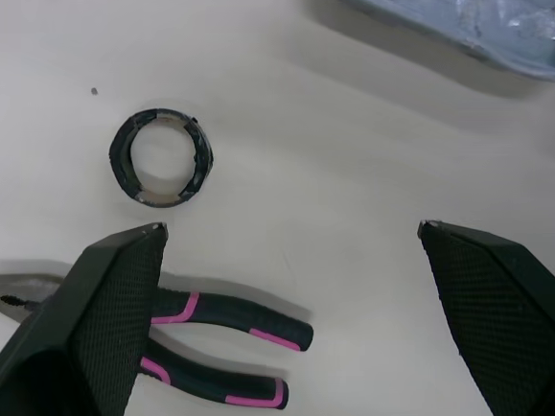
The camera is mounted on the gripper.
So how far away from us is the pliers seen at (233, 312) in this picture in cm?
17.9 cm

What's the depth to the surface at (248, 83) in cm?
16.6 cm

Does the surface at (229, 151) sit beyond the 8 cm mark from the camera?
yes

